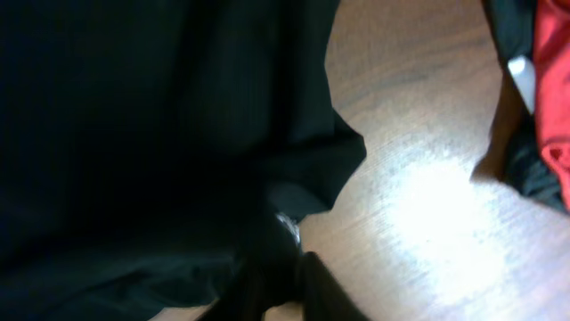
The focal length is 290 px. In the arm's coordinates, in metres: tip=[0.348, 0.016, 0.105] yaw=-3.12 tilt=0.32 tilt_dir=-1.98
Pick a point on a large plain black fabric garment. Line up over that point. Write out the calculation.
Large plain black fabric garment: pixel (176, 136)
Where the gripper would land: (263, 192)
Gap right in the image ≈ -0.056 m
Gap up in the image ≈ 0.035 m
Image right, in the arm's axes = (cos(yaw), sin(yaw)) = (cos(-3.12), sin(-3.12)) = (-1.000, -0.022)
Image up, in the arm's axes = (-sin(yaw), cos(yaw)) = (0.022, -1.000)
Move = gap right * image right + gap up * image up = -0.056 * (-1.000, -0.022) + 0.035 * (0.022, -1.000) = (0.057, -0.034) m
Target = tip + move = (0.348, 0.016) + (0.057, -0.034) = (0.405, -0.018) m
Length of the move = sqrt(0.057^2 + (-0.034)^2) = 0.066 m
Lined up before moving (within 0.02 m)? 0.066 >= 0.02, so no
